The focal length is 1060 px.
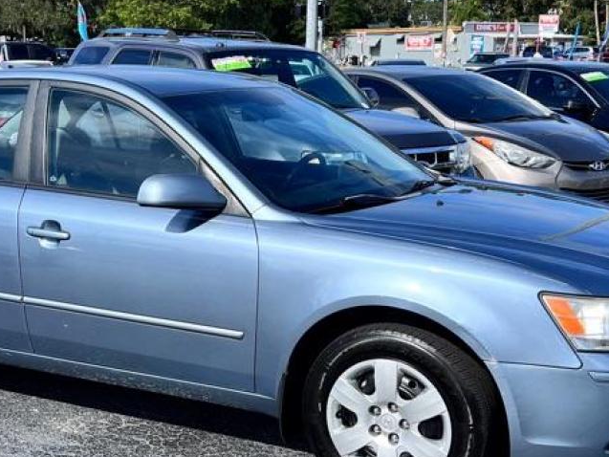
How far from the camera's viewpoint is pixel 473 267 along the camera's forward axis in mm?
3713

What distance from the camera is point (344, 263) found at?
3.84 metres

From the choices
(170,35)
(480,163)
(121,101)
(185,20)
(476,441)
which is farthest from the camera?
(185,20)

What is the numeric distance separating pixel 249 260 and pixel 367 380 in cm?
63

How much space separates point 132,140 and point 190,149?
0.30 metres

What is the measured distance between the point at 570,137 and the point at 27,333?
6491 millimetres

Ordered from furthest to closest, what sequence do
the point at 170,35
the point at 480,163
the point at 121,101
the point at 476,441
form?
the point at 170,35, the point at 480,163, the point at 121,101, the point at 476,441

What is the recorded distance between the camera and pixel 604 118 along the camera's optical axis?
11612 millimetres

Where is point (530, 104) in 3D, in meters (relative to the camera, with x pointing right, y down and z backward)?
(2.22, -1.21, -10.72)

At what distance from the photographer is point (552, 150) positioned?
9439 millimetres

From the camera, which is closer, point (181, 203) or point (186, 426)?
point (181, 203)

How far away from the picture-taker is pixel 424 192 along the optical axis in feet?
15.4

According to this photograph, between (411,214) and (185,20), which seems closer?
(411,214)

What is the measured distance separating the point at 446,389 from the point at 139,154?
1.63m

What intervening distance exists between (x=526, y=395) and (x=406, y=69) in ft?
25.9

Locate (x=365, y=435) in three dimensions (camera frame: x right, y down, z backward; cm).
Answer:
(22, 76, -385)

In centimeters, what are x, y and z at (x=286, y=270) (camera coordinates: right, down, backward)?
(-7, 16, -392)

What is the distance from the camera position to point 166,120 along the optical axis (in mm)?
4351

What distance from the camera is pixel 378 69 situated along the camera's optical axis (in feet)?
37.4

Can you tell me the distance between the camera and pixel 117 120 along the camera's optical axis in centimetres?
448

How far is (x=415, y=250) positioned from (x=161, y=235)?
1023 millimetres

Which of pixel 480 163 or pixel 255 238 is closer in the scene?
pixel 255 238

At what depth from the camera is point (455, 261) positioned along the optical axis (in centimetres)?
374
